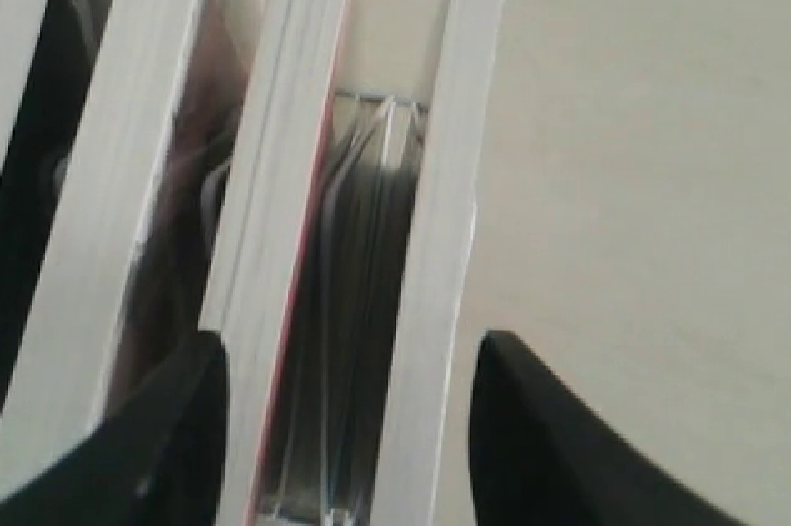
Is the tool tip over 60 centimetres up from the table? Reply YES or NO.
NO.
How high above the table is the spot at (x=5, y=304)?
19.3 centimetres.
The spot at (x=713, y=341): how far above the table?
0.0 centimetres.
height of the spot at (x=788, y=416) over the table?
0.0 centimetres.
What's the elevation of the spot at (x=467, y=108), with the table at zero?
20.9 centimetres.
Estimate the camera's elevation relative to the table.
36.6 centimetres.
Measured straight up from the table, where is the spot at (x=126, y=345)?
20.1 centimetres.
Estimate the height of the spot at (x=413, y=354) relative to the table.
20.8 centimetres.
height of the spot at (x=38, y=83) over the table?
20.2 centimetres.
